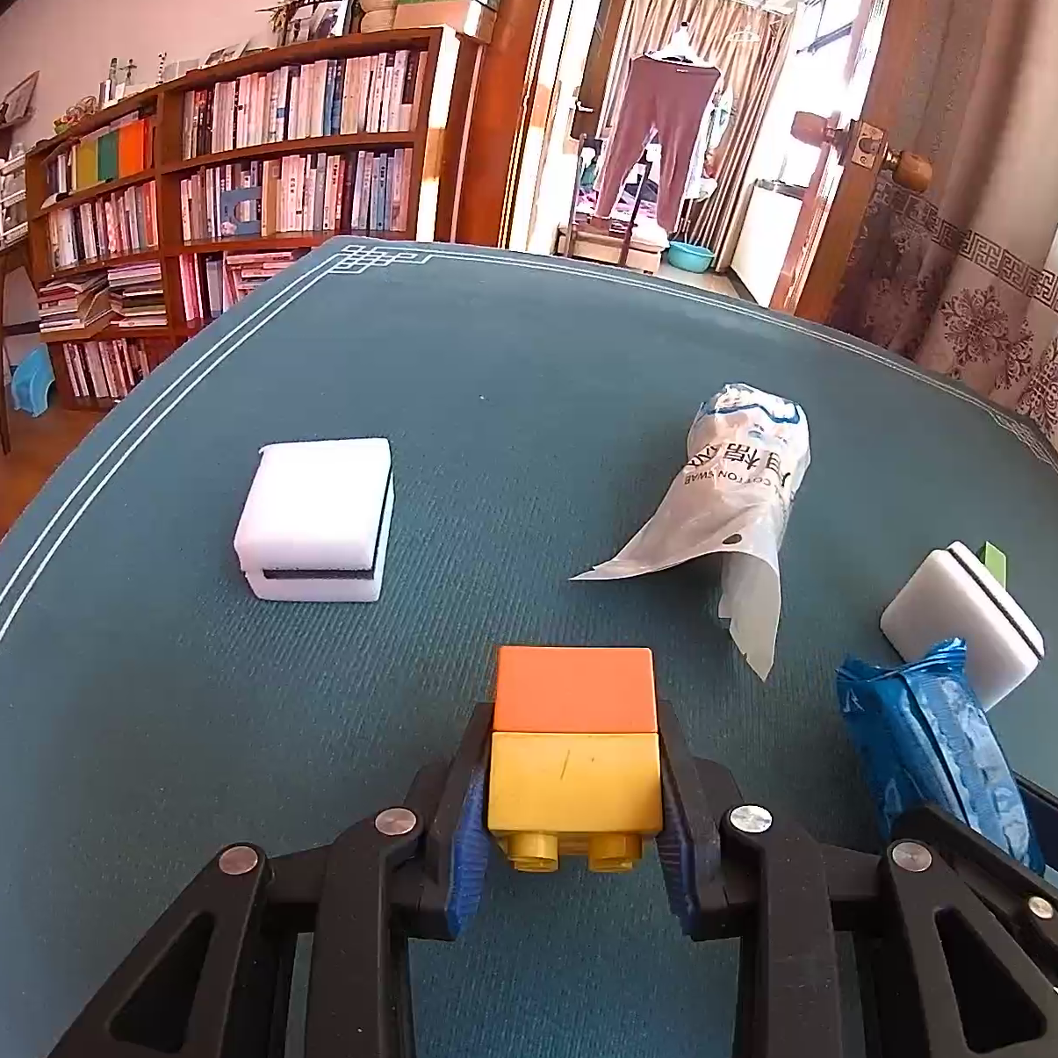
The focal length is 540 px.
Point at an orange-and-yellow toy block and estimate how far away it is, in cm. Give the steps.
Position in the image: (576, 770)
Endpoints: (491, 759), (658, 759)
Size in pixels = 658 - 491 = 167 px
Real size: about 3.1 cm
Depth = focal length * real size / size in pixels = 540 * 3.1 / 167 = 10.0 cm
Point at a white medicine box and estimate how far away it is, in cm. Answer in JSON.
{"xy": [313, 528], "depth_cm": 14.3}
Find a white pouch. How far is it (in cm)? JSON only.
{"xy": [728, 504], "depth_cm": 15.8}
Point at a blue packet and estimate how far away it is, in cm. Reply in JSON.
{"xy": [917, 726], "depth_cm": 12.1}
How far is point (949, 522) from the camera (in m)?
0.26
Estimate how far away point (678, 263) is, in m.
3.37
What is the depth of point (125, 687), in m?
0.12
